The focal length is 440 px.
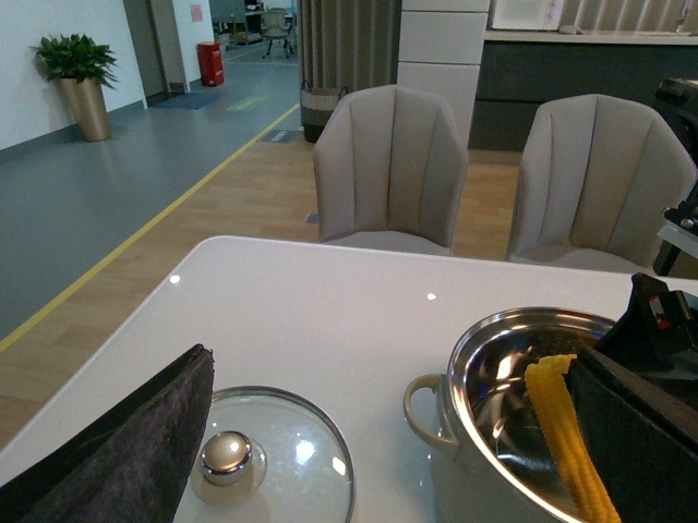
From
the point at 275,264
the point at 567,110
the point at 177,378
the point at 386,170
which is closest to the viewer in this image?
the point at 177,378

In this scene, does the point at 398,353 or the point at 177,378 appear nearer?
the point at 177,378

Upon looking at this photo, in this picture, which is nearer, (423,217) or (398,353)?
(398,353)

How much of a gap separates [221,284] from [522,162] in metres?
0.971

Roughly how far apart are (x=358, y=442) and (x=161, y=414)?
43.5 centimetres

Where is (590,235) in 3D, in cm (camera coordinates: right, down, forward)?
(79.3, -10.5, 141.5)

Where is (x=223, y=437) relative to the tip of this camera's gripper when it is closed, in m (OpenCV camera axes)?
(-0.124, 0.135, 0.299)

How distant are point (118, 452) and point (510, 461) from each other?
42.6cm

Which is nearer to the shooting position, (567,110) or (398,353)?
(398,353)

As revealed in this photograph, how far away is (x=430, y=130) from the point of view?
1336 mm

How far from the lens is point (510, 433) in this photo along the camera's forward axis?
1.420 ft

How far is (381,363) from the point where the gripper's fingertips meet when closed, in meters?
0.498

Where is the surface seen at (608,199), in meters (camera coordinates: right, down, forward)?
(0.800, -0.210, 1.330)

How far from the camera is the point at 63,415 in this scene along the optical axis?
0.510 metres

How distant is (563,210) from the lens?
138.1 centimetres

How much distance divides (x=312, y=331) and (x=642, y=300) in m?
0.461

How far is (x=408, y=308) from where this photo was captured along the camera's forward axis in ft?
2.270

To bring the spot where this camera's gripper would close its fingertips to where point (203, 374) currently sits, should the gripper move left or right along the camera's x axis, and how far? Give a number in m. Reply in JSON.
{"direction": "left", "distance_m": 0.040}

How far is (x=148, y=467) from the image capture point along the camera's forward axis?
74mm

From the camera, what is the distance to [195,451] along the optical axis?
0.301ft

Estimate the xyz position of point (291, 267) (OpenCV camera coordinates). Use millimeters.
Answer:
(-102, -1, 794)

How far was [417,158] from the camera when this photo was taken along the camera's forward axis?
1.396 metres

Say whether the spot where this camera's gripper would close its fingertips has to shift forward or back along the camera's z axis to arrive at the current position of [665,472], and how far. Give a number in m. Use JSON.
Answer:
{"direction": "back", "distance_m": 0.029}

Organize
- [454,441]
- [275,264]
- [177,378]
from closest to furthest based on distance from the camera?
1. [177,378]
2. [454,441]
3. [275,264]

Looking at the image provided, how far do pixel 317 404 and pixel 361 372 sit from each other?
0.077m

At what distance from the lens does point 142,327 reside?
650mm

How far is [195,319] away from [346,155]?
87.5 cm
